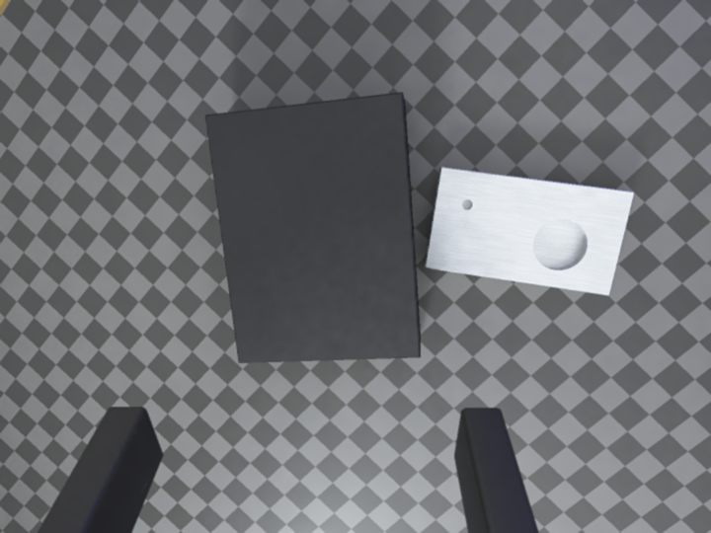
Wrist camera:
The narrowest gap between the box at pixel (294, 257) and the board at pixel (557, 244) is 0.5 cm.
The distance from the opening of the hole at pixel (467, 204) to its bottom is 0.6 cm.
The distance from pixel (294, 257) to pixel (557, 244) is 13.7 cm.
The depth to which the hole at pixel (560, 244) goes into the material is 0.7 cm.
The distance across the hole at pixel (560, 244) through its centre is 2.7 cm.
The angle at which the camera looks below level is 77 degrees.
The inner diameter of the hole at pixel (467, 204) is 0.5 cm.
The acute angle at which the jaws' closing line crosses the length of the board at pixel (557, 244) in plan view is 8 degrees.
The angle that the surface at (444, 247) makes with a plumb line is 90 degrees.
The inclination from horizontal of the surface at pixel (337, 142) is 0 degrees.
